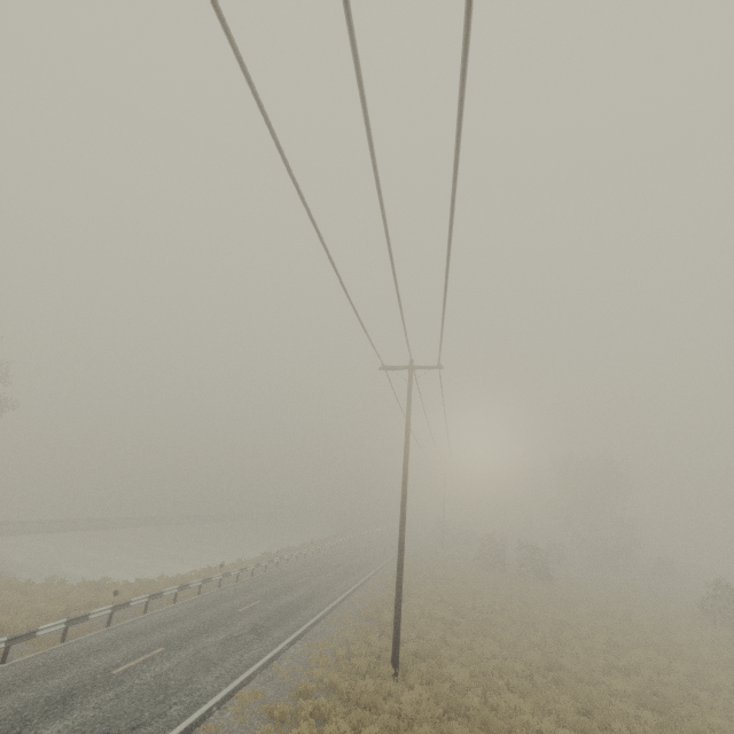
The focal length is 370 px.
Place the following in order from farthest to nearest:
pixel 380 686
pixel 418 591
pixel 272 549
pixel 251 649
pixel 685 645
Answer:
pixel 272 549 → pixel 418 591 → pixel 685 645 → pixel 251 649 → pixel 380 686

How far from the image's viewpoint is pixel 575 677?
13.8 metres

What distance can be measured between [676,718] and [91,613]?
21.4 m

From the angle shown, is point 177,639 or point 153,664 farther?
point 177,639

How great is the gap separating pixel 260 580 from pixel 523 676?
17.4 meters

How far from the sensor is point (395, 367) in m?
17.1

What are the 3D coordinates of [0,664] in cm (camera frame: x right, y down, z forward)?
(-1207, 980, 1209)

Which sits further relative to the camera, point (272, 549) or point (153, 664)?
point (272, 549)

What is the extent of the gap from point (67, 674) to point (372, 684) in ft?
31.1

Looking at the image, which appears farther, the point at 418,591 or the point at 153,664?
the point at 418,591

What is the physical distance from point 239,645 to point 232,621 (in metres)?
2.77

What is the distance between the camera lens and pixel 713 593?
24.2 metres

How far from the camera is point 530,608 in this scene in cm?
2352

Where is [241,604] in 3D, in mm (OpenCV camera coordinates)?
(-6635, 12574, 19391)

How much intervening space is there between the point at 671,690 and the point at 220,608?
62.7 feet

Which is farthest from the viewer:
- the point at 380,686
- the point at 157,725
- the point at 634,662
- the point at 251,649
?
the point at 634,662

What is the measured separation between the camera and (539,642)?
703 inches

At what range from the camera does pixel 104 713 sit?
31.6 feet
